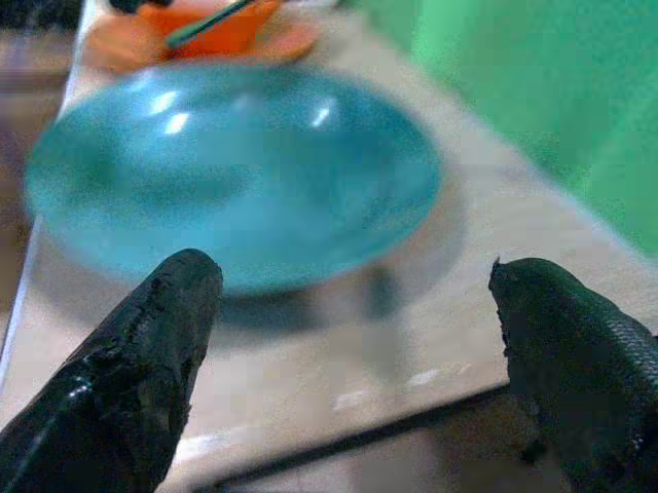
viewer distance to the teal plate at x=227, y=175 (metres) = 0.26
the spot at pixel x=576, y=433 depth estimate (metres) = 0.07
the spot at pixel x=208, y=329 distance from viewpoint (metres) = 0.09
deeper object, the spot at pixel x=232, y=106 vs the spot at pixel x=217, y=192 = spot at pixel x=232, y=106
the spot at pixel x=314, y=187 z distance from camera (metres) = 0.25
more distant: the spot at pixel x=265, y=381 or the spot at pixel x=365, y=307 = spot at pixel x=365, y=307
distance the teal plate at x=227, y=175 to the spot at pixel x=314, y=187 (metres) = 0.05
